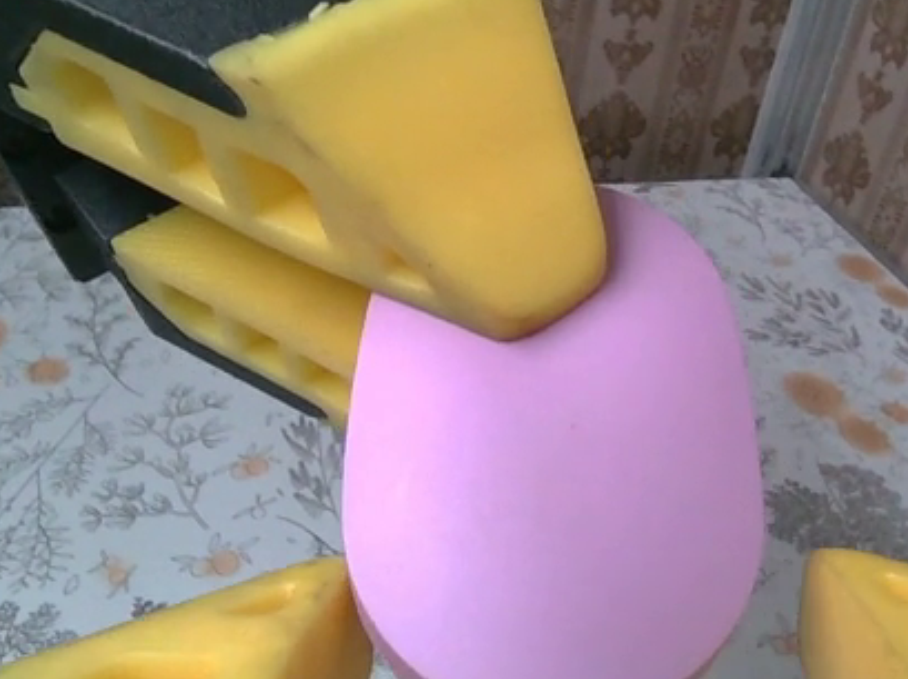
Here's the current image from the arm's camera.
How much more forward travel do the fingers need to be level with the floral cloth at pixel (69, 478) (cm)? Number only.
26.1
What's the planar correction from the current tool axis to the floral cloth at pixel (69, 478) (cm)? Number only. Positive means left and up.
(24.1, -19.4)
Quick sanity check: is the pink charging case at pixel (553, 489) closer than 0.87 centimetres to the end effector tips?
No
